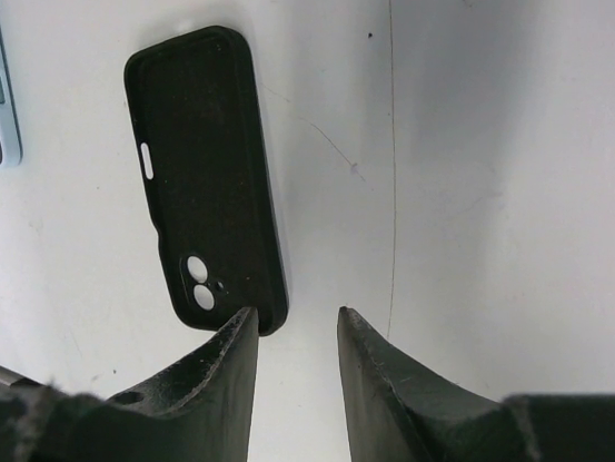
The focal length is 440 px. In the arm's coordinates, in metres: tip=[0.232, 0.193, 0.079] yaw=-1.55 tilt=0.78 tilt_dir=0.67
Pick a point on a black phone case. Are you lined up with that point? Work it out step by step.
Black phone case: pixel (190, 85)
Where the gripper would land if lowered vertically: (366, 260)
Error right in the picture ≈ -0.092 m
Error up in the picture ≈ 0.080 m
Picture right, in the arm's axes = (cos(yaw), sin(yaw)) = (cos(-1.55), sin(-1.55)) = (0.021, -1.000)
Picture up, in the arm's axes = (-sin(yaw), cos(yaw)) = (1.000, 0.021)
Move = error right · picture right + error up · picture up = -0.092 · (0.021, -1.000) + 0.080 · (1.000, 0.021) = (0.078, 0.094) m
Target = tip + move = (0.232, 0.193) + (0.078, 0.094) = (0.310, 0.287) m
Length of the move = √(0.078² + 0.094²) = 0.122 m
Lined up (within 0.02 m)? 0.122 ≥ 0.02, so no
